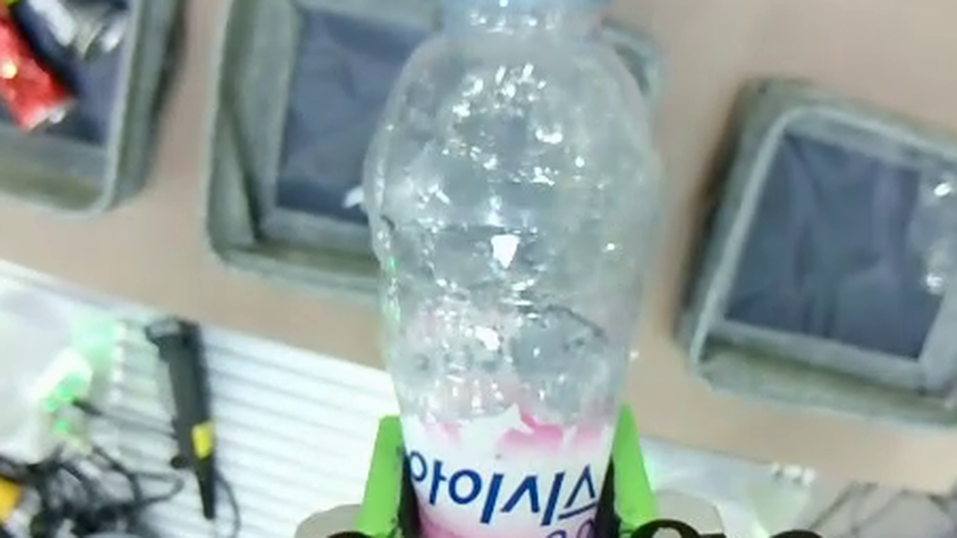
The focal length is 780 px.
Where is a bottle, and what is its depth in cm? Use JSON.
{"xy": [509, 189], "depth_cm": 10.3}
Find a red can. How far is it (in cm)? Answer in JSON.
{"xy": [30, 90], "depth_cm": 53.3}
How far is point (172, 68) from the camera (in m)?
0.565
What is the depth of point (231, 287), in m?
0.632
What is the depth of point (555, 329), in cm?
10.7
